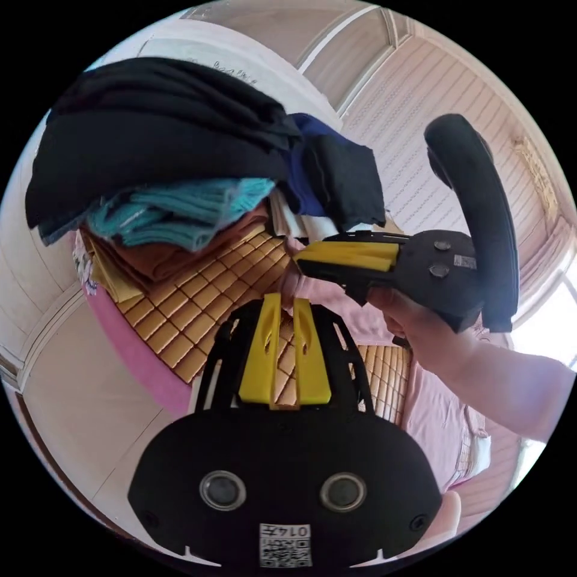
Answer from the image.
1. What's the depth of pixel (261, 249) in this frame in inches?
15.8
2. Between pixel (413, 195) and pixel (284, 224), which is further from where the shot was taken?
pixel (413, 195)
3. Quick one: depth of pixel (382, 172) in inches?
66.6
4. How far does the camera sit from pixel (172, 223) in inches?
6.2
